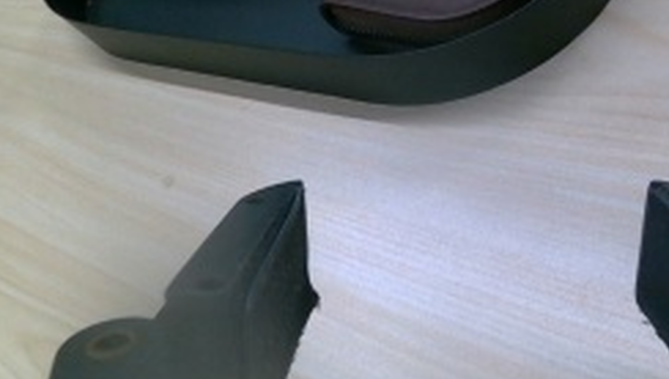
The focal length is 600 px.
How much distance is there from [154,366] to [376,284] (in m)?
0.132

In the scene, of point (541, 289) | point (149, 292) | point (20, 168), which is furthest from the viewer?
point (20, 168)

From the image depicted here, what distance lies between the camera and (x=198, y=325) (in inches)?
2.84

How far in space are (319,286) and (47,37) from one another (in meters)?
0.241

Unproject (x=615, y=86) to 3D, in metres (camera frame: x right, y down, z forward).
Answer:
(0.092, -0.034, 0.183)

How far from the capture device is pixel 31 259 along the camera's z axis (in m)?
0.274

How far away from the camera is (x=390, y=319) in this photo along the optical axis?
0.186m

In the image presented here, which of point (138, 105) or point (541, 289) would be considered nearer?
point (541, 289)

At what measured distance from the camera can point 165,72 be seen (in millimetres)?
290

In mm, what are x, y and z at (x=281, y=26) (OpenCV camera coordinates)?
(-22, -72, 268)

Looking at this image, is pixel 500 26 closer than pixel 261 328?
No

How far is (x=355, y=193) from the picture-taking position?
213 millimetres

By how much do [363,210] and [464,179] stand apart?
3.7 centimetres

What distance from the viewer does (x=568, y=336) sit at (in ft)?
0.522

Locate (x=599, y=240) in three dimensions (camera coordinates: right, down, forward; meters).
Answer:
(0.078, 0.015, 0.166)

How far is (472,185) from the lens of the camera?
193mm

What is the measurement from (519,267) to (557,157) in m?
0.038

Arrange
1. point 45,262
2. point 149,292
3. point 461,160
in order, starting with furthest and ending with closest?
point 45,262
point 149,292
point 461,160

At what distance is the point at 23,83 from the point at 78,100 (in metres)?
0.050

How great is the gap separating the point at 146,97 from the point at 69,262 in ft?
0.262

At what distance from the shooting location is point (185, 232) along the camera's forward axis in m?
0.240

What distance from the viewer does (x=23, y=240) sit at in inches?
11.09

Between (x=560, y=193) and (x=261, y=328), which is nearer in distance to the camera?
(x=261, y=328)
